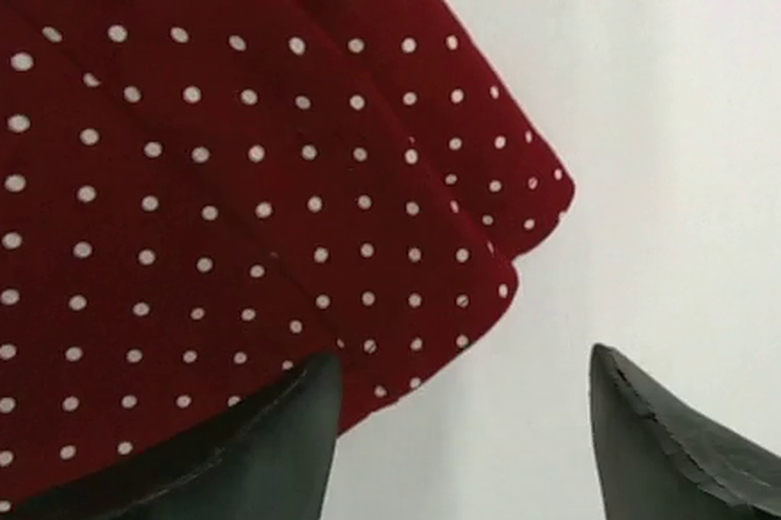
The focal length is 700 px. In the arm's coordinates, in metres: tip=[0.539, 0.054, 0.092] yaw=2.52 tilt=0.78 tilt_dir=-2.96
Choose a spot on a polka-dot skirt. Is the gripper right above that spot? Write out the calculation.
Polka-dot skirt: at (222, 149)
Going straight down, the gripper lands at: (374, 303)
Gap right in the image: about -0.032 m
Gap up in the image: about 0.043 m
Image right, in the arm's axes = (cos(yaw), sin(yaw)) = (cos(2.52), sin(2.52)) = (-0.813, 0.582)
Image up, in the arm's axes = (-sin(yaw), cos(yaw)) = (-0.582, -0.813)
Move = gap right * image right + gap up * image up = -0.032 * (-0.813, 0.582) + 0.043 * (-0.582, -0.813) = (0.001, -0.054) m
New position = tip + move = (0.539, 0.054) + (0.001, -0.054) = (0.540, 0.000) m
Length of the move = sqrt(0.001^2 + (-0.054)^2) = 0.054 m
Lined up (within 0.02 m)? 0.054 >= 0.02, so no
